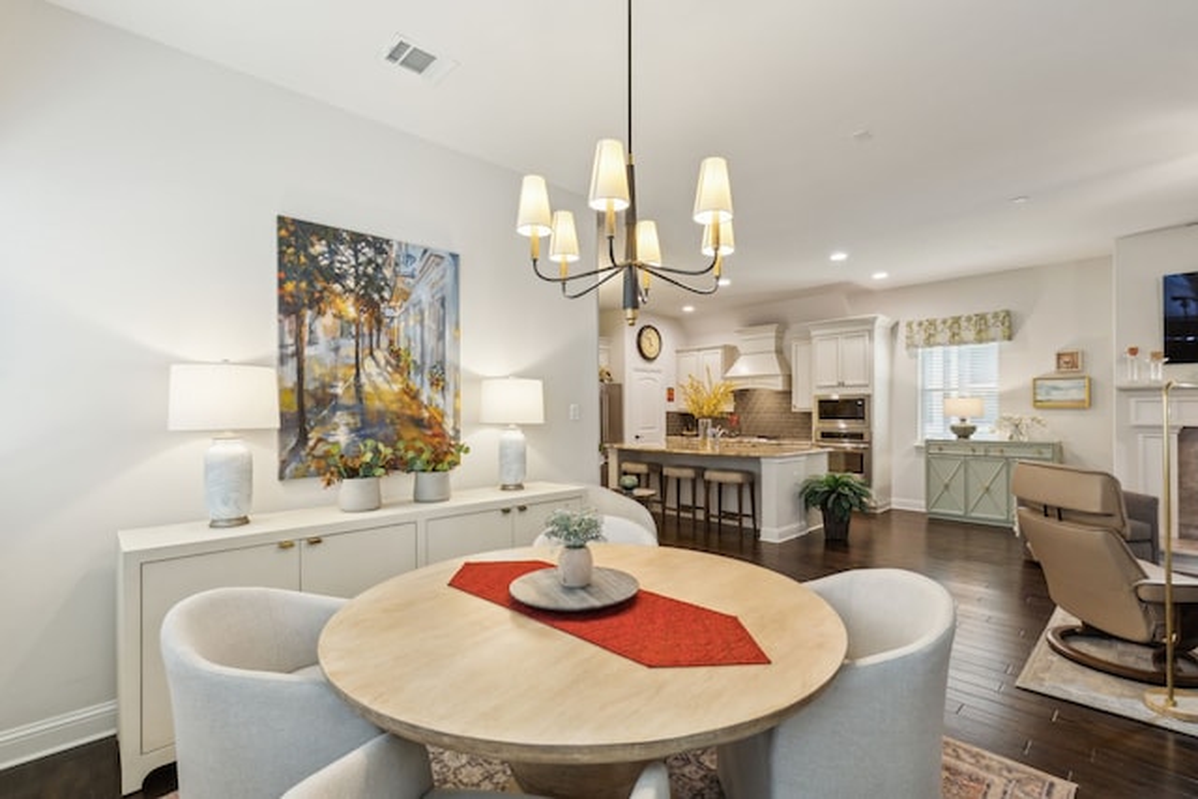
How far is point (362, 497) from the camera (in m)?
2.646
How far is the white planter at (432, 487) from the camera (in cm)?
290.4
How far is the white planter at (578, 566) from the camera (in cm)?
165.3
